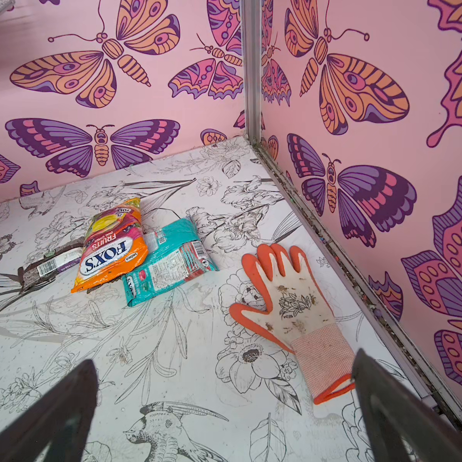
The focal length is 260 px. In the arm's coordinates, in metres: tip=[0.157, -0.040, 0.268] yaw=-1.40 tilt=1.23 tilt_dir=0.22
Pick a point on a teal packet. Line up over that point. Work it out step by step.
Teal packet: pixel (178, 260)
Where the gripper would land: (256, 451)
Offset right in the image ≈ -0.105 m
Offset up in the image ≈ 0.228 m
Image right, in the arm's axes = (cos(yaw), sin(yaw)) = (cos(-1.40), sin(-1.40)) = (0.170, -0.985)
Image up, in the arm's axes = (-sin(yaw), cos(yaw)) = (0.985, 0.170)
Move = offset right × image right + offset up × image up = -0.105 × (0.170, -0.985) + 0.228 × (0.985, 0.170) = (0.207, 0.142) m
Goal = tip + move = (0.157, -0.040) + (0.207, 0.142) = (0.364, 0.102) m
Length of the move = √(0.207² + 0.142²) = 0.251 m
Lined up already (within 0.02 m)? 0.251 ≥ 0.02, so no
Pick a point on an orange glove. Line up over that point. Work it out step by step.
Orange glove: pixel (297, 323)
Where the gripper would land: (256, 451)
Offset right in the image ≈ 0.067 m
Offset up in the image ≈ 0.124 m
Image right, in the arm's axes = (cos(yaw), sin(yaw)) = (cos(-1.40), sin(-1.40)) = (0.170, -0.985)
Image up, in the arm's axes = (-sin(yaw), cos(yaw)) = (0.985, 0.170)
Move = offset right × image right + offset up × image up = 0.067 × (0.170, -0.985) + 0.124 × (0.985, 0.170) = (0.134, -0.045) m
Goal = tip + move = (0.157, -0.040) + (0.134, -0.045) = (0.291, -0.085) m
Length of the move = √(0.134² + (-0.045)²) = 0.141 m
Lined up already (within 0.02 m)? 0.141 ≥ 0.02, so no
